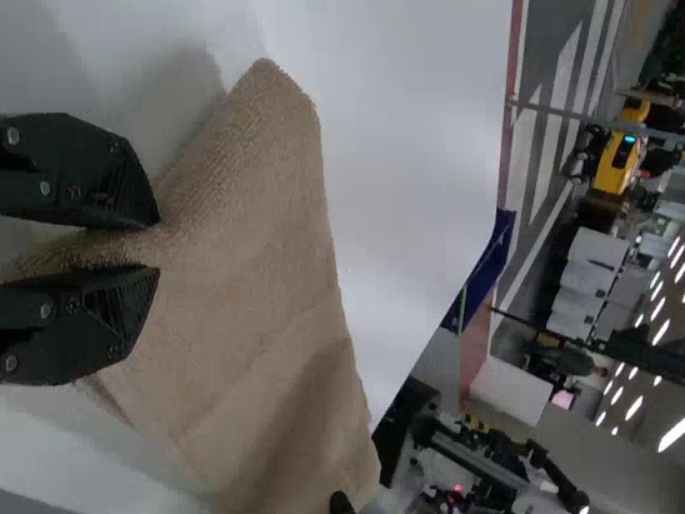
[request] Which sits further from the lens, pixel (231, 5) or pixel (536, 398)?
[reply] Pixel (536, 398).
[request] From the camera, how far is pixel (199, 375)? Report lengths in inches.
[reply] 11.6 inches.
[request] distance camera pixel (519, 94)
Report lengths in inches.
[reply] 139.5 inches.
